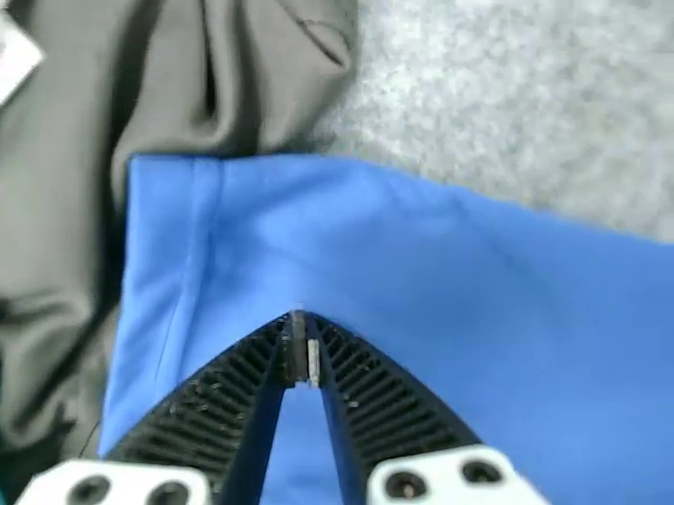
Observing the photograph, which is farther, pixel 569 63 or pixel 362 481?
pixel 569 63

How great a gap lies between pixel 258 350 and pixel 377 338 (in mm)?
37

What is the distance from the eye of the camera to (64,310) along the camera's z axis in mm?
122

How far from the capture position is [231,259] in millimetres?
123

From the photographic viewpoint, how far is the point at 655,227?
132 millimetres

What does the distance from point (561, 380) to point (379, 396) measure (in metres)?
0.07

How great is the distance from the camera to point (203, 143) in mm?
109

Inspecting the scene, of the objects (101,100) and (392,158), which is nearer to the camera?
(101,100)

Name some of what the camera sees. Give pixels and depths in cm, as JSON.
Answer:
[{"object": "grey garment", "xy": [126, 95], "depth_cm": 10.3}]

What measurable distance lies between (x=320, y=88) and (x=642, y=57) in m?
0.08

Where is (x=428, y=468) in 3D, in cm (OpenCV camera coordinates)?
(1.6, 3.4, 7.4)

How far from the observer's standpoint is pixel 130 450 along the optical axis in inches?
3.16

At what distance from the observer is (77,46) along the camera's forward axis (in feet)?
0.32

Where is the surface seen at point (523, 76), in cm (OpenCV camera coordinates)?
(5.0, -4.3, 12.1)

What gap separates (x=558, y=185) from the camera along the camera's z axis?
5.06 inches

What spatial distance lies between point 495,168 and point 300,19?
0.205 ft

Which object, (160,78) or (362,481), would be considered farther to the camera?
(160,78)

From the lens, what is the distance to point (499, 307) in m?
0.13
